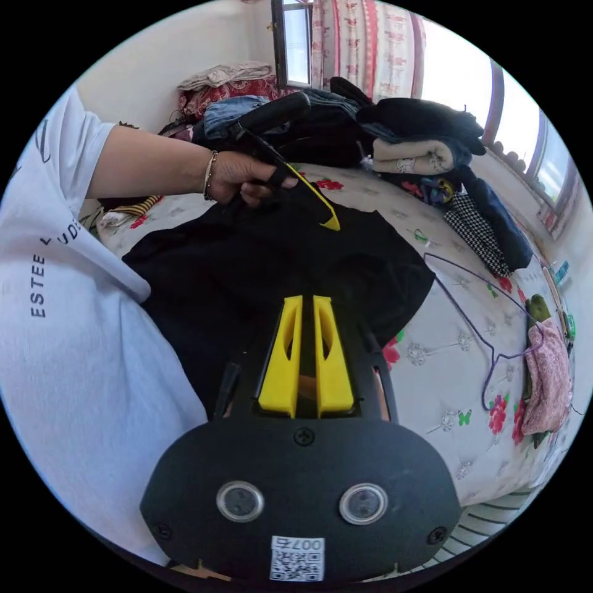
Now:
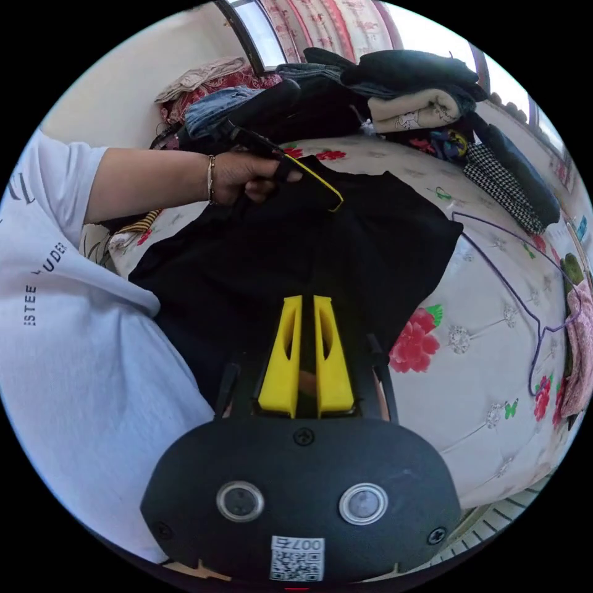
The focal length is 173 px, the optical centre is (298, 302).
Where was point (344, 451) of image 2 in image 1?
on the gripper
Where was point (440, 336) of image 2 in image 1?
[400, 350]
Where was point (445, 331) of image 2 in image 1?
[404, 346]
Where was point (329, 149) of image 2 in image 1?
[329, 178]
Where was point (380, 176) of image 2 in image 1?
[369, 214]
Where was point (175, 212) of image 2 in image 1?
[174, 203]
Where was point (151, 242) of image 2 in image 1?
[149, 229]
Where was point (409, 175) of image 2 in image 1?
[394, 215]
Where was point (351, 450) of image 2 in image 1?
on the gripper
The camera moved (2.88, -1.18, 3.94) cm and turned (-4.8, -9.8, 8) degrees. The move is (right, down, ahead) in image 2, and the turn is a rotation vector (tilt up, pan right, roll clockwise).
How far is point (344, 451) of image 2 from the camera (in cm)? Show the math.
Match in image 1: it moves with the camera, so can't triangulate
Estimated depth: about 3.9 cm
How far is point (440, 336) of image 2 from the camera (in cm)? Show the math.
Match in image 1: (400, 350)
Lens distortion: too large to triangulate
Estimated depth: about 16.1 cm
